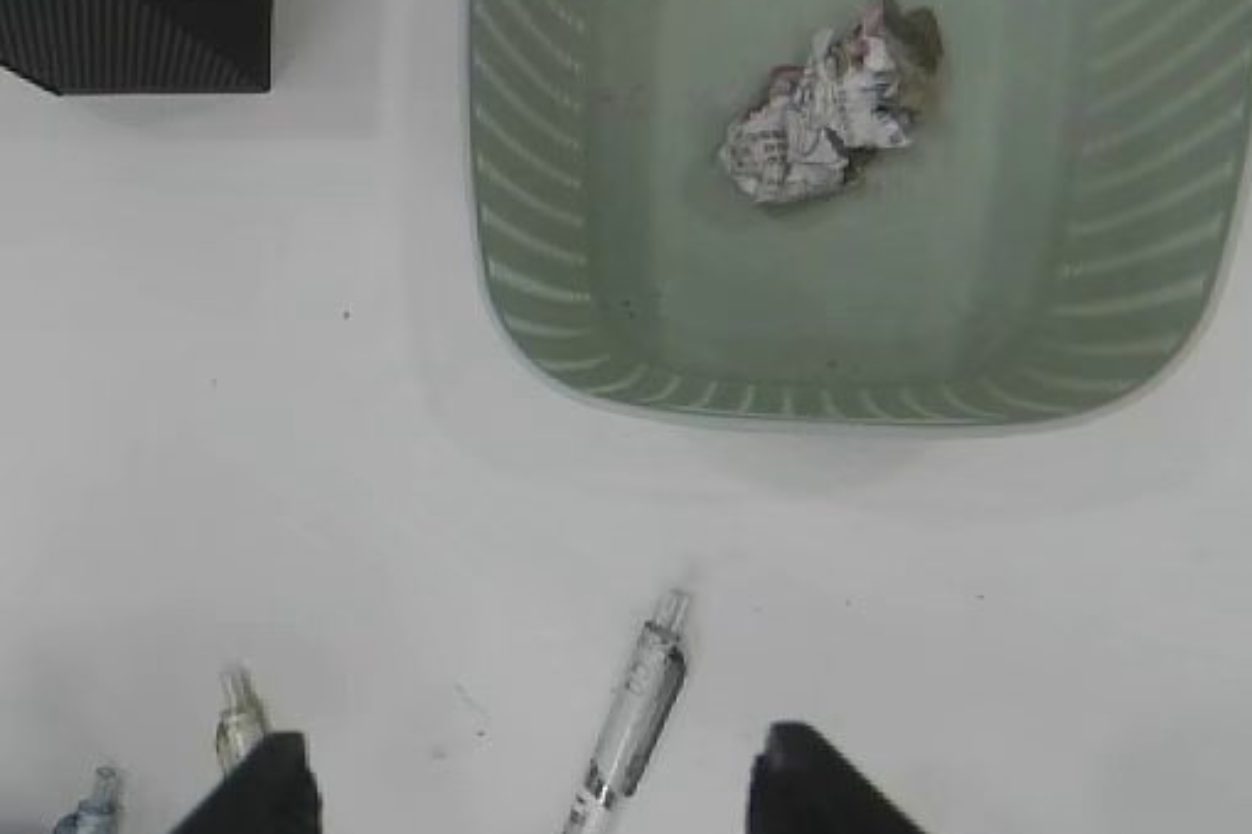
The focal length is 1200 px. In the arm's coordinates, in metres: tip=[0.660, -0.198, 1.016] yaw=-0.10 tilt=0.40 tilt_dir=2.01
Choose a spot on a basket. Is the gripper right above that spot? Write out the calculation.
Basket: pixel (1019, 266)
Going straight down, the gripper lands at: (677, 529)
Gap right in the picture ≈ 0.087 m
Gap up in the picture ≈ 0.070 m
Picture right, in the arm's axes = (cos(yaw), sin(yaw)) = (cos(-0.10), sin(-0.10)) = (0.995, -0.100)
Picture up, in the arm's axes = (-sin(yaw), cos(yaw)) = (0.100, 0.995)
Move = gap right × picture right + gap up × picture up = 0.087 × (0.995, -0.100) + 0.070 × (0.100, 0.995) = (0.094, 0.061) m
Target = tip + move = (0.660, -0.198) + (0.094, 0.061) = (0.754, -0.137) m
Distance to move = √(0.094² + 0.061²) = 0.112 m
Lined up (within 0.02 m)? 0.112 ≥ 0.02, so no
